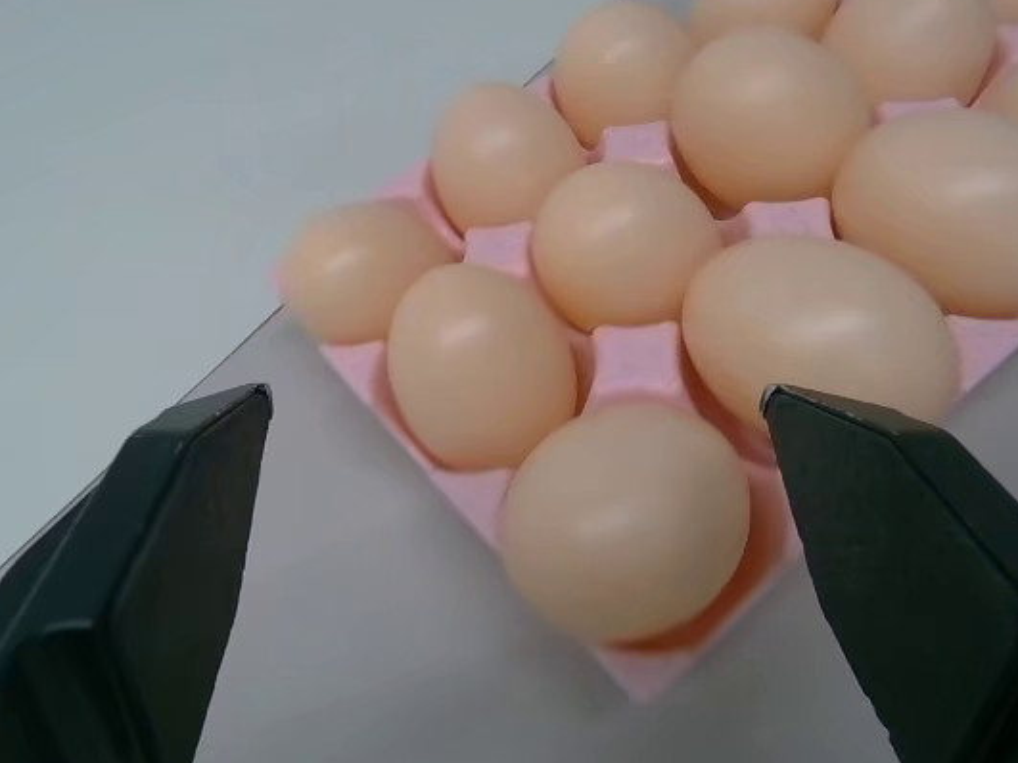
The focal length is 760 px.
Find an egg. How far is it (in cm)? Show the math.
Position in the image: (625, 518)
Opposite edges: (507, 565), (745, 480)
Span in the image = √((745 − 507)² + (565 − 480)²) = 253 px
Actual span ≈ 4.6 cm
Depth = focal length × actual span ÷ span in the image = 760 × 4.6 ÷ 253 = 13.8 cm
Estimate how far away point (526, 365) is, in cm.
15.7
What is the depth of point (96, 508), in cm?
6.9
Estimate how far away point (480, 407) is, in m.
0.15
